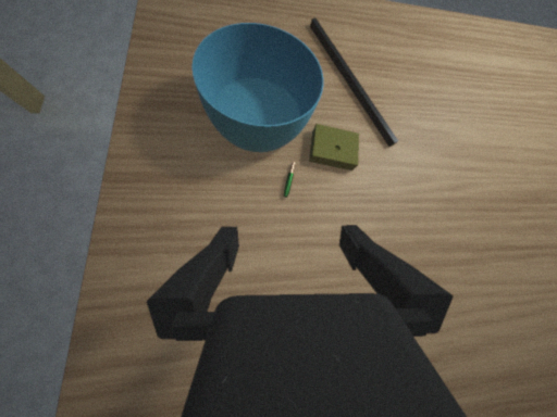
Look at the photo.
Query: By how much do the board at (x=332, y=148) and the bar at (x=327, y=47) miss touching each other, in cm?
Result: 4.9
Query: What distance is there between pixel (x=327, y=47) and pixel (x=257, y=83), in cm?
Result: 15.0
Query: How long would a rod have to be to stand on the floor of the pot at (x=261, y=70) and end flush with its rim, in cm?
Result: 6.6
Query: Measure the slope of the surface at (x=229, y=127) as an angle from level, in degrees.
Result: 86
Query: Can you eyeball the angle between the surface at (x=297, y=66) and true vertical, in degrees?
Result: 6
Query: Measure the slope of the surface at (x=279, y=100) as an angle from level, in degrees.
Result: 0
